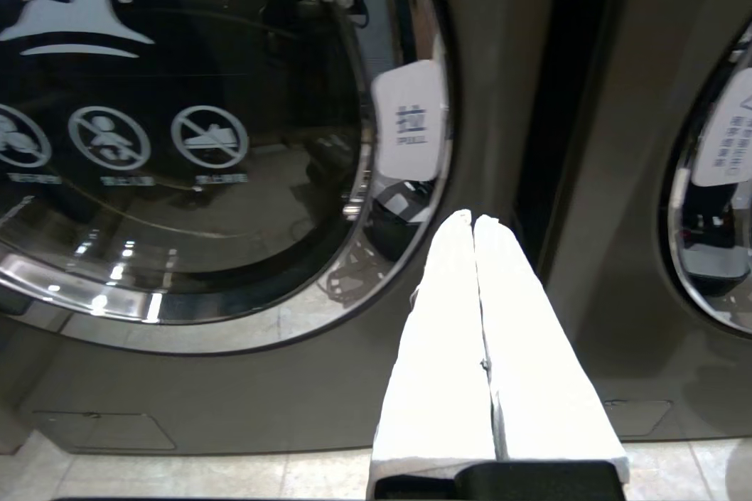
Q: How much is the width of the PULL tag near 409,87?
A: 0.052 metres wide.
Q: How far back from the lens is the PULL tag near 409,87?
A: Its depth is about 0.338 metres.
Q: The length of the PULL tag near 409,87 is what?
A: My estimate is 0.093 metres.
